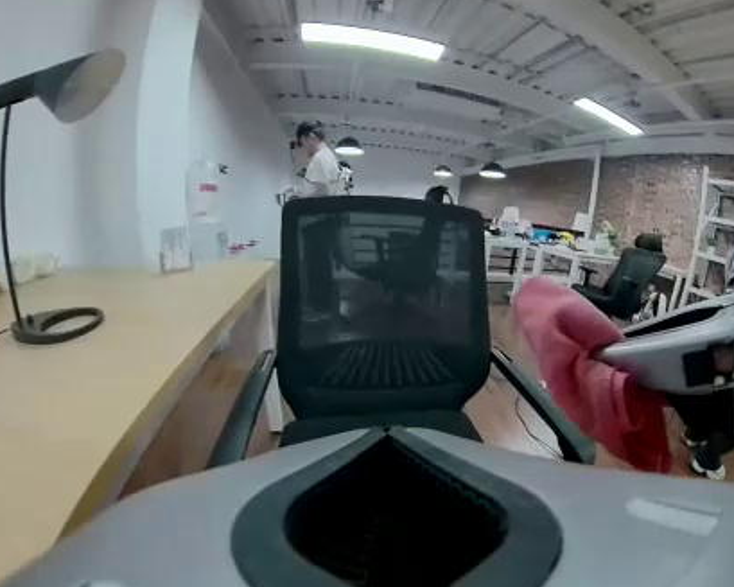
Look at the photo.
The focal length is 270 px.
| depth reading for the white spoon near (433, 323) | Not in this picture. |
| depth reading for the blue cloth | Not in the image. |
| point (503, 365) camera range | 0.54 metres. |
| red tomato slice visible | False. |
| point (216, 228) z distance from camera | 1.93 metres. |
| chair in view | True. |
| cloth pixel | (578, 367) |
